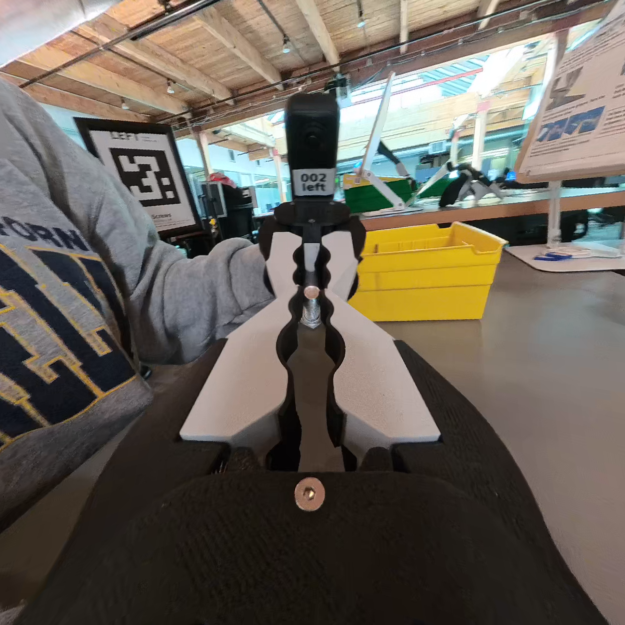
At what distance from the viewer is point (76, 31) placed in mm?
3246

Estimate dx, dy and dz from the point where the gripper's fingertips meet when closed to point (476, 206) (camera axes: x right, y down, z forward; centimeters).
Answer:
(41.2, -25.3, 50.6)

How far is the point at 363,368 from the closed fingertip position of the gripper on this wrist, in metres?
0.078

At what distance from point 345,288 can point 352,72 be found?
21.587ft

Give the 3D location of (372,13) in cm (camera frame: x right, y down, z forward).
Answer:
(89.9, -450.3, 394.5)

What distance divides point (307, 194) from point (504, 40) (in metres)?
6.753

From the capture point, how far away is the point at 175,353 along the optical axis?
1.172 feet

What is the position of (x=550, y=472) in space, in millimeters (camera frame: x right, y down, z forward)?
(147, 99, 162)

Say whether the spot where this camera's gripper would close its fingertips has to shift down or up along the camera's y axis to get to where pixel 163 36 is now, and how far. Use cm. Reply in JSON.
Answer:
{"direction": "up", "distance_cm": 392.4}

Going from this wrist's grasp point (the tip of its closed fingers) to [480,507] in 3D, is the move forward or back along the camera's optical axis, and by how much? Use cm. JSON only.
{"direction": "back", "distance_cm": 10.2}

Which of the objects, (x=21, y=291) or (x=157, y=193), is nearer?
(x=21, y=291)

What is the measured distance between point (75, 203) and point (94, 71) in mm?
5976

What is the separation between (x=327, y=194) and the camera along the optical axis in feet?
0.859

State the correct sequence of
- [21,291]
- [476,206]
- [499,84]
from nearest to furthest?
[21,291], [476,206], [499,84]

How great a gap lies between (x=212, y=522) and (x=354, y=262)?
0.175 m

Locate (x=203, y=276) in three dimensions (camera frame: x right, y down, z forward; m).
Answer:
(-0.137, -0.046, 0.329)

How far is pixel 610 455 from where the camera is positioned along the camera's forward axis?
16.6 cm

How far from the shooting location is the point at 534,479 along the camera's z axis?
0.524ft

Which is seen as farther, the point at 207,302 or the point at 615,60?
the point at 615,60

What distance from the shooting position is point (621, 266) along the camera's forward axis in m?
0.441

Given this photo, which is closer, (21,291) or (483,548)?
(483,548)

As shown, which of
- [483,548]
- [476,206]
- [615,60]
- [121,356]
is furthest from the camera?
[476,206]

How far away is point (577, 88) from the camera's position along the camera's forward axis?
19.40 inches

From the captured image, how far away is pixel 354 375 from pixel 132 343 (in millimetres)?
338

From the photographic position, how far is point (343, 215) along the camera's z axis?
241 mm

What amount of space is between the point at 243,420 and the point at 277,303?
0.193ft

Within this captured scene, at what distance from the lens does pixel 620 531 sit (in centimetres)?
13.2
